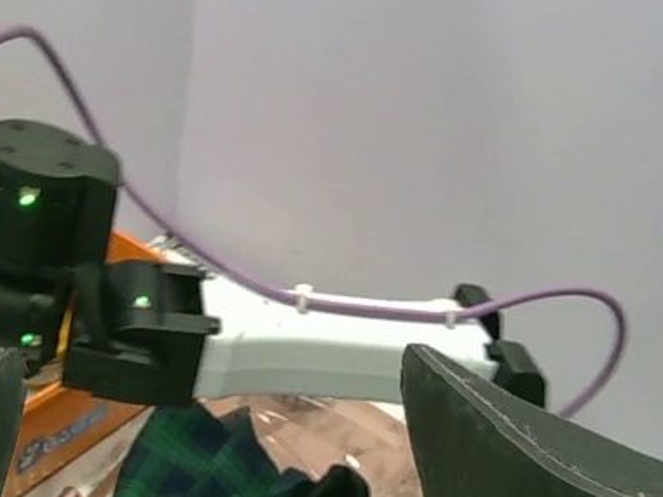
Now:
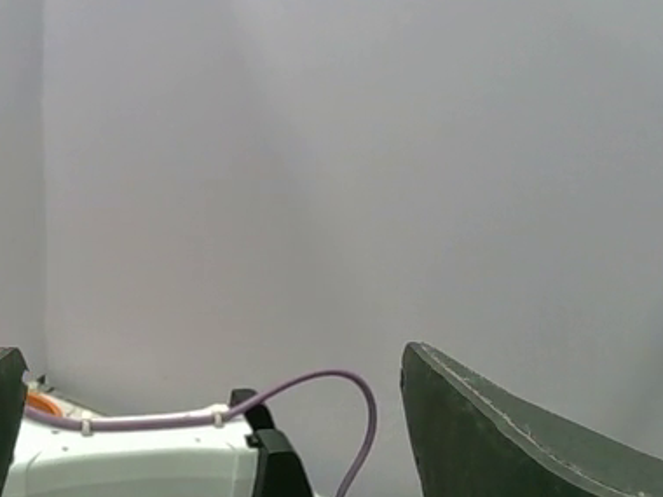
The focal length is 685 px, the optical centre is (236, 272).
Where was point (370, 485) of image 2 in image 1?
hidden
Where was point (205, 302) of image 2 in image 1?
[353, 179]
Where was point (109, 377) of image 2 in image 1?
[237, 241]
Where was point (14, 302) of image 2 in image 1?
[149, 152]
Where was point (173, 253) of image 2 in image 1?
[325, 121]
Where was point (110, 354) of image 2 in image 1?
[242, 219]
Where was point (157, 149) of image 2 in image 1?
out of view
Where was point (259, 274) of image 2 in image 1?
[420, 158]
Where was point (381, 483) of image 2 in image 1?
hidden
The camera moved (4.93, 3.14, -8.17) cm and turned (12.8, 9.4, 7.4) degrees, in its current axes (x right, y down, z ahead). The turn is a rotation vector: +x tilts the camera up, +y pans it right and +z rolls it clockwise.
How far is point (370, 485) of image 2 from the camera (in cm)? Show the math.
Same point in image 1: hidden, so can't triangulate
Depth by eye ≈ 101.6 cm
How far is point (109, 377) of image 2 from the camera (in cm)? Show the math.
Same point in image 1: (237, 241)
Lens distortion: small
Corrected for the turn = (237, 241) rotated by (-12.8, -9.4, -7.4) degrees = (129, 404)
Parallax in y = 404 - 377 = 27 px
Pixels from centre = 404 - 272 = 132 px
Depth = (focal length · move down - pixels from centre · move ahead) / parallax = (685 · 3.14 - 132 · (-8.17)) / 27 = (2150.9 - (-1078.44)) / 27 = 3229.34 / 27 = 119.6 cm
